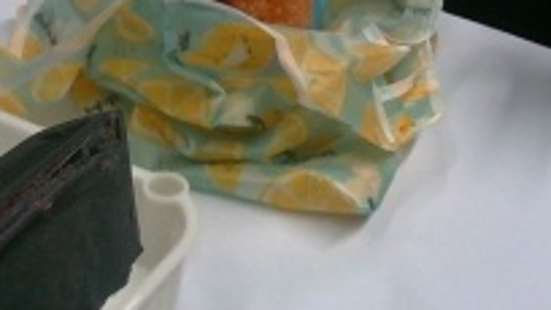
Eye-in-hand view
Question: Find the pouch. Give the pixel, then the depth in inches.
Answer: (228, 87), 10.5 inches

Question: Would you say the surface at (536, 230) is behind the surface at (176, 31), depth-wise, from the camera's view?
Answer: yes

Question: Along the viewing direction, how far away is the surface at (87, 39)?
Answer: 10.3 inches

